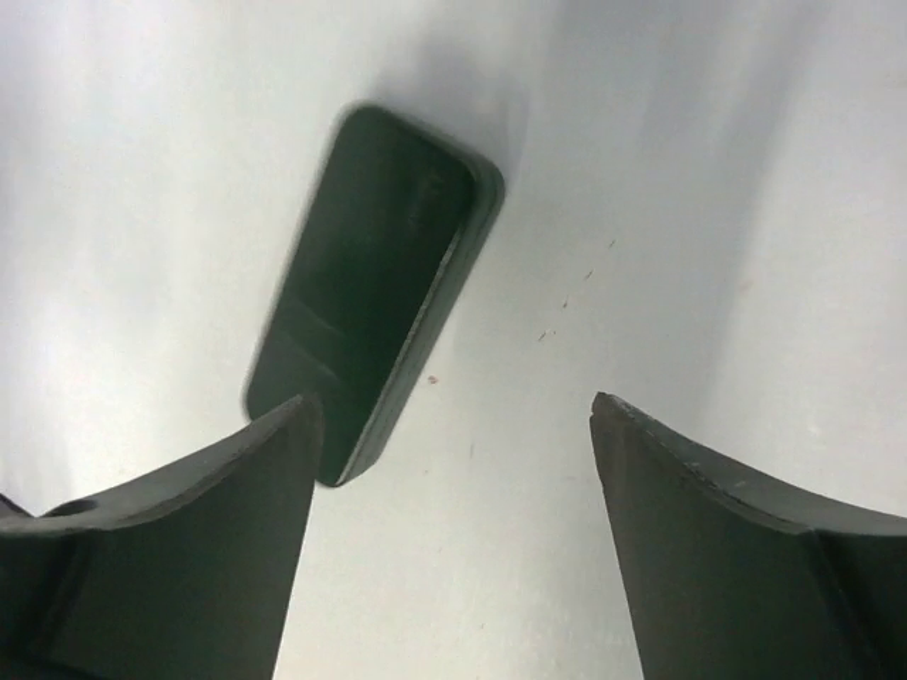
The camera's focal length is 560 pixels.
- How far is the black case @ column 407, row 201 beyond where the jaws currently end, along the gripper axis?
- Roughly 9.0 cm.
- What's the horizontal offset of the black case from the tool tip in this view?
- About 1.8 cm to the left, I think.
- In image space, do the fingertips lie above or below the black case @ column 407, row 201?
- In the photo, the fingertips are below the black case @ column 407, row 201.
